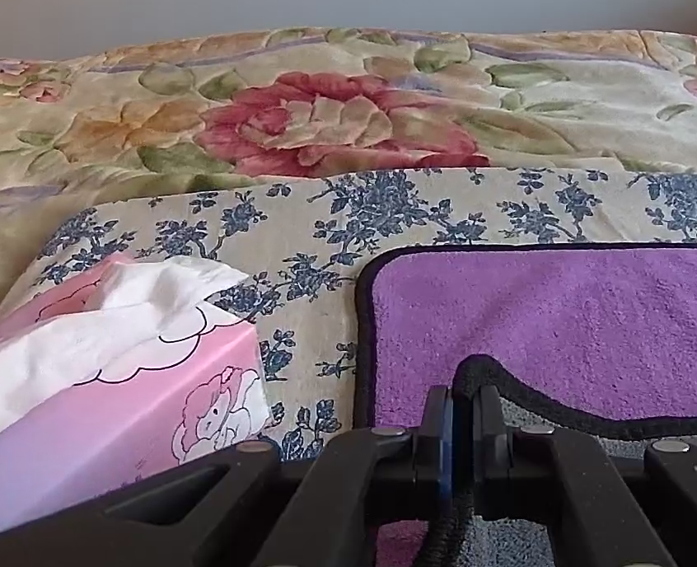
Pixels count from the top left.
If you measured from the camera, would point (118,465) or point (58,80) be closer?
point (118,465)
If you measured from the camera, would point (150,78) or the pink tissue box located at (75,398) be closer?
pink tissue box located at (75,398)
If you measured from the camera, would point (236,160) or point (567,499) be closer?
point (567,499)
If you measured from the camera, would point (133,358) or point (432,139) be closer?
point (133,358)
how far apart point (58,80) and the pink tissue box located at (75,398)
[centimeters]
67.3
Tell me how far it is between point (567,499) and point (118,465). [centimeters]
14.4
